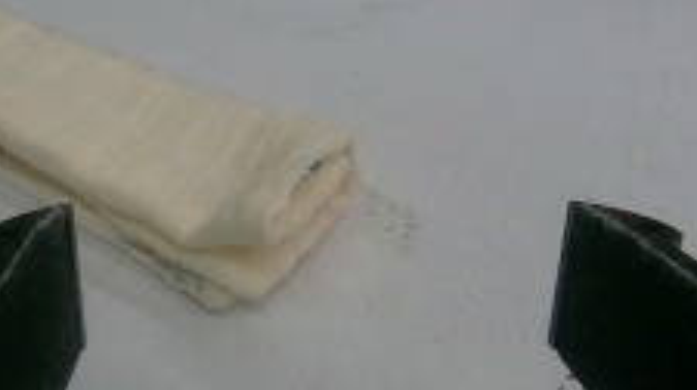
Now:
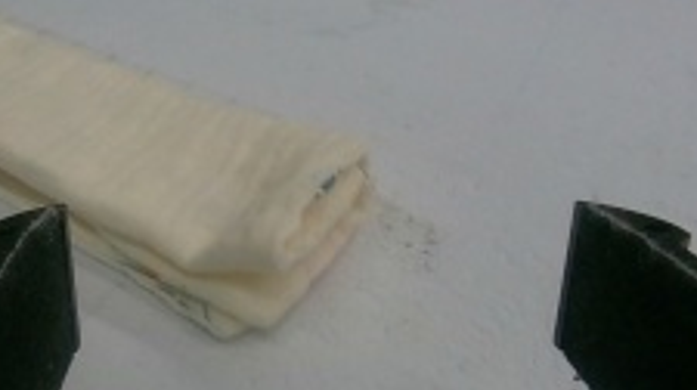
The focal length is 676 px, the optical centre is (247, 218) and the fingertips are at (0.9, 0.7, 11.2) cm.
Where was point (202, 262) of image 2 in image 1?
[198, 238]
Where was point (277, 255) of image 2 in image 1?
[266, 229]
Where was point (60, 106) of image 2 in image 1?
[66, 95]
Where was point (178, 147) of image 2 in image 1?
[176, 134]
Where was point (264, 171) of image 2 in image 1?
[257, 156]
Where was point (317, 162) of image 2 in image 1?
[306, 147]
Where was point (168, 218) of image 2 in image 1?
[167, 198]
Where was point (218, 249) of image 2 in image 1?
[212, 225]
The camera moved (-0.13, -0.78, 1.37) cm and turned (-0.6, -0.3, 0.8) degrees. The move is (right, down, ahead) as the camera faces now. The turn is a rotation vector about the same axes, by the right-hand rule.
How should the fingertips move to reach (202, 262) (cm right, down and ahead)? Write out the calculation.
In image 1: (198, 238)
Lens distortion: small
Corrected for the turn = (198, 238) rotated by (0.6, 0.3, -0.8) degrees = (202, 232)
Disparity in y = 232 - 262 = -30 px
Pixels from centre = 232 - 218 = 14 px
Depth = (focal length * move down - pixels from centre * move ahead) / disparity = (676 * (-0.78) - 14 * 1.37) / (-30) = (-527.28 - 19.18) / (-30) = -546.46 / (-30) = 18.2 cm
Right of the camera = (x - centre x) * depth / focal length = (202 - 247) * 18.2 / 676 = -1.2 cm
Down from the camera = (y - centre y) * depth / focal length = (262 - 218) * 18.2 / 676 = 1.2 cm
Offset = (right, down, depth) - fingertips = (-1.2, 1.2, 18.2) - (0.9, 0.7, 11.2) = (-2.1, 0.5, 7.0) cm
Would the fingertips close on that exact spot? no
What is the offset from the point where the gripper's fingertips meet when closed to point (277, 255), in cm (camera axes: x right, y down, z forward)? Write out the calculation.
In image 1: (266, 229)
Lens distortion: small
Corrected for the turn = (266, 229) rotated by (0.6, 0.3, -0.8) degrees = (270, 222)
Disparity in y = 222 - 255 = -33 px
Pixels from centre = 222 - 218 = 4 px
Depth = (focal length * move down - pixels from centre * move ahead) / disparity = (676 * (-0.78) - 4 * 1.37) / (-33) = (-527.28 - 5.48) / (-33) = -532.76 / (-33) = 16.1 cm
Right of the camera = (x - centre x) * depth / focal length = (277 - 247) * 16.1 / 676 = 0.7 cm
Down from the camera = (y - centre y) * depth / focal length = (255 - 218) * 16.1 / 676 = 0.9 cm
Offset = (right, down, depth) - fingertips = (0.7, 0.9, 16.1) - (0.9, 0.7, 11.2) = (-0.2, 0.2, 4.9) cm
Would the fingertips close on that exact spot? no
